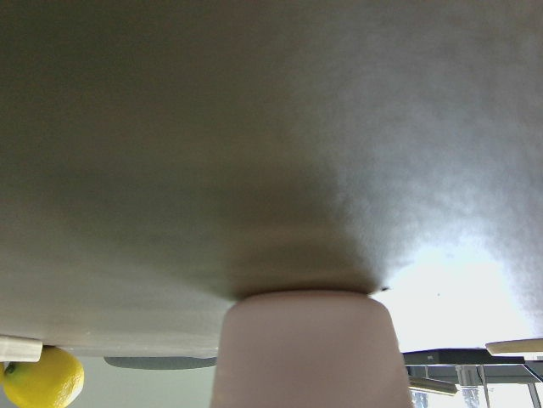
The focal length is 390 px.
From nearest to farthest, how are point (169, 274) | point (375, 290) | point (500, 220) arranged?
point (500, 220) < point (169, 274) < point (375, 290)

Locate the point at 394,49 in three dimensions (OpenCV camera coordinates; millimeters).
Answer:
(11, -14, 36)

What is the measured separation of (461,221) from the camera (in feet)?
0.228

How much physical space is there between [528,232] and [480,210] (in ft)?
0.062

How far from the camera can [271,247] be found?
3.22 inches

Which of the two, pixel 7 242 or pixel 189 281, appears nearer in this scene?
pixel 7 242

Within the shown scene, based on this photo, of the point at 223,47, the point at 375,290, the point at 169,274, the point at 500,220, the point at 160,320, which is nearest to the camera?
the point at 223,47

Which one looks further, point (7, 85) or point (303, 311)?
point (303, 311)

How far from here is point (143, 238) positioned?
0.247 ft

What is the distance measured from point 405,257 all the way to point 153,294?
8.3 centimetres

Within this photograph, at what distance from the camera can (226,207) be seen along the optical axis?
6.1cm

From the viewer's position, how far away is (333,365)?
10.5 centimetres

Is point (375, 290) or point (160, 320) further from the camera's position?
point (160, 320)

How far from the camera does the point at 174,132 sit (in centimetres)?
4.5

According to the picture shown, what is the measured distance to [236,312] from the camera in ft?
0.409

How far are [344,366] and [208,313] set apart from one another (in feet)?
0.278

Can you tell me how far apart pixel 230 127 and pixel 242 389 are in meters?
0.086

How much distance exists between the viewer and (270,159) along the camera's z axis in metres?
0.050

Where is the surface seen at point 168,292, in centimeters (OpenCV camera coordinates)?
(-3.4, 2.9, 12.8)

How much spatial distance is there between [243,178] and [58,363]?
44.6cm

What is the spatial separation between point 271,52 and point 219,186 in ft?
0.076

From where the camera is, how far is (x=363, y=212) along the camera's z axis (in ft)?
0.213

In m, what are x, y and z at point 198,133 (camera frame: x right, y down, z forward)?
(-0.009, -0.008, 0.046)
